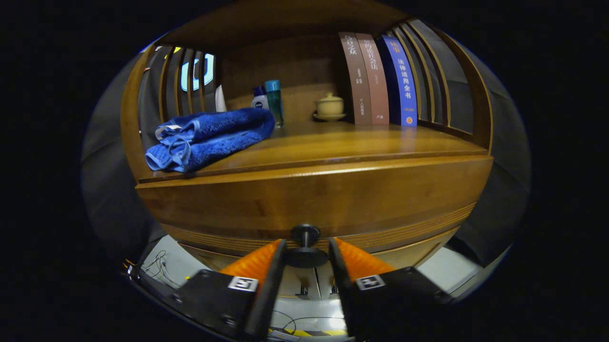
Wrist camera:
Prompt: Please compare the point at [352, 133] and the point at [426, 181] and say which is nearer to the camera.
[A] the point at [352, 133]
[B] the point at [426, 181]
Response: B

Prompt: I want to know how far the wooden drawer near [314, 200] is from the camera.
[A] 115 mm
[B] 239 mm
Response: A

Prompt: camera to the point at [227, 175] distance pls
[A] 119 mm
[B] 71 mm
Response: A

